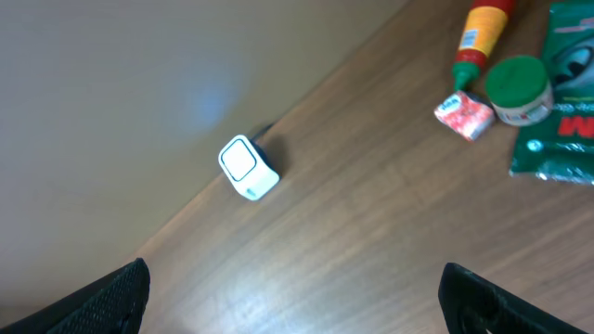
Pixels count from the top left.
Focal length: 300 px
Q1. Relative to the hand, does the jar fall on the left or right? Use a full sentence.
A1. To center on the jar, the arm must translate right.

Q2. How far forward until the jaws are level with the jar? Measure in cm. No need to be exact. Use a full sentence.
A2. The approach depth from the fingertips to the jar is about 33 centimeters.

